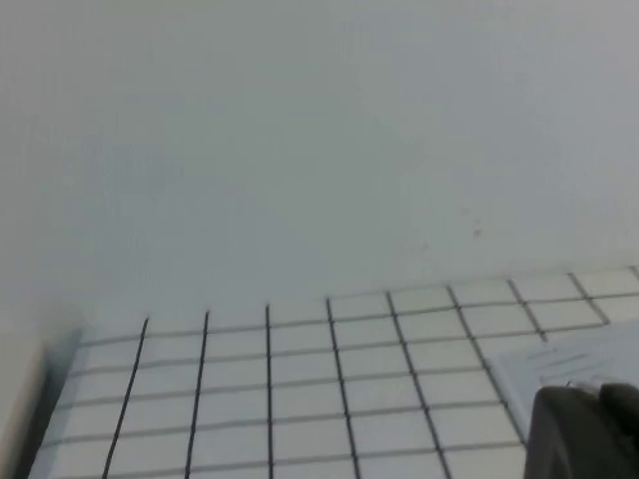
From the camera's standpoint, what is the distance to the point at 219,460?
0.463 m

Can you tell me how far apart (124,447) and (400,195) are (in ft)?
0.893

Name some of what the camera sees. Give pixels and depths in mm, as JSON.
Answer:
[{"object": "book", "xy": [610, 360], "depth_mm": 516}]

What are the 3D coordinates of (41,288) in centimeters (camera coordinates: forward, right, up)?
(60.7, -22.0, -3.9)

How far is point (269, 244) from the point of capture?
608mm

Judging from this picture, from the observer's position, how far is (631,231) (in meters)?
0.630

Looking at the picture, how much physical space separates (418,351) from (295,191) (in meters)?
0.150

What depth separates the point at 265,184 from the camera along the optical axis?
1.911ft

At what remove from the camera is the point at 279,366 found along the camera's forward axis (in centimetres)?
54.9

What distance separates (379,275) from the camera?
2.064ft

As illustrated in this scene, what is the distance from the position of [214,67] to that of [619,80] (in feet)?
0.943

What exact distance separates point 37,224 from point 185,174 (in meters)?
0.120

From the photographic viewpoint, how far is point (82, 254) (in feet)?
1.956

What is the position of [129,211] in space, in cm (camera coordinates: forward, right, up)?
(58.2, -14.4, 2.1)

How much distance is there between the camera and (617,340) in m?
0.535
